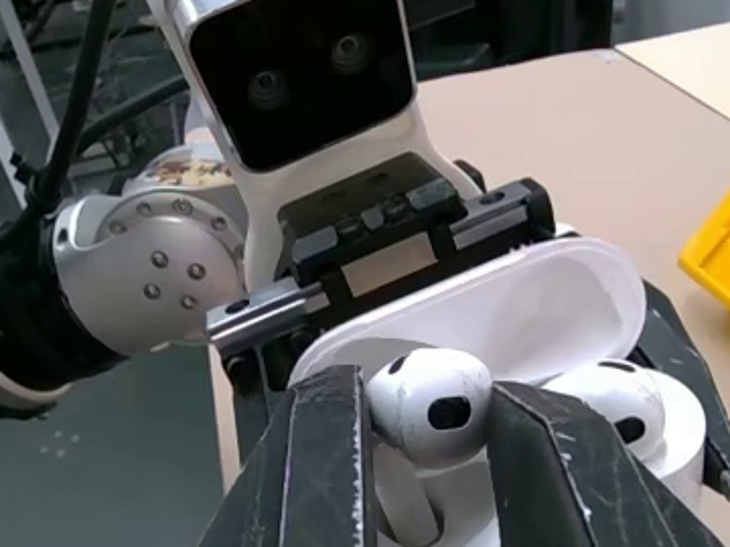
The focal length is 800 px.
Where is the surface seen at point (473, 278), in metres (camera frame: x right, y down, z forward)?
(0.018, 0.001, 0.130)

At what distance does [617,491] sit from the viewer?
6.8cm

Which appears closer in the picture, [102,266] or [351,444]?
[351,444]

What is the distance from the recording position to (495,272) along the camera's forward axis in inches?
5.12

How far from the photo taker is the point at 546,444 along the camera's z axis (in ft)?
0.25

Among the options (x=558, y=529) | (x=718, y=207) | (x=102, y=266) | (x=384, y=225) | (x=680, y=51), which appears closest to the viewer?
(x=558, y=529)

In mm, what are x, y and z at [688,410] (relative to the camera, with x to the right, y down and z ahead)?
(47, 20, 115)

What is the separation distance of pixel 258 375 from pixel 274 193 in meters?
0.04

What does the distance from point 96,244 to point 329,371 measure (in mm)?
182

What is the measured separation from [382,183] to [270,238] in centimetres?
2.8

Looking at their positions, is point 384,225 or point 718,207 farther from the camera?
point 718,207

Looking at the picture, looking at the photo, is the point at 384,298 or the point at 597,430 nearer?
the point at 597,430

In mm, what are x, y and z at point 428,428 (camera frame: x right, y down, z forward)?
(8, 19, 95)

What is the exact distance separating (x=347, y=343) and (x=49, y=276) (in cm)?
16.5

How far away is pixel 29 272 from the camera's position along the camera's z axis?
10.39 inches

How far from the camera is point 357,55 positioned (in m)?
0.15

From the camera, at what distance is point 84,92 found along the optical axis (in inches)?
8.21

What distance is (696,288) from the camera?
1.308 ft

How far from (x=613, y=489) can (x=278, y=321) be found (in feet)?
0.32

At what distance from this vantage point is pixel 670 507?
0.219 ft

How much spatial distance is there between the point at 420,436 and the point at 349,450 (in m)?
0.02

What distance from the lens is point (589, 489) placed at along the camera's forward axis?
2.67 inches

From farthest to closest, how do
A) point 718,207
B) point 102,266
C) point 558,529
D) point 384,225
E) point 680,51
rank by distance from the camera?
1. point 680,51
2. point 718,207
3. point 102,266
4. point 384,225
5. point 558,529
